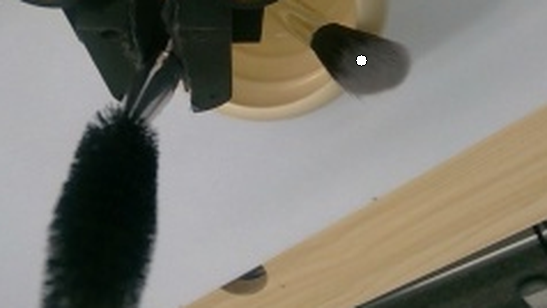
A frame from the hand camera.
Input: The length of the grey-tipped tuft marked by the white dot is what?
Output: Approx. 3 centimetres
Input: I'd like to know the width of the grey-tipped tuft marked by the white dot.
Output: Approx. 2 centimetres
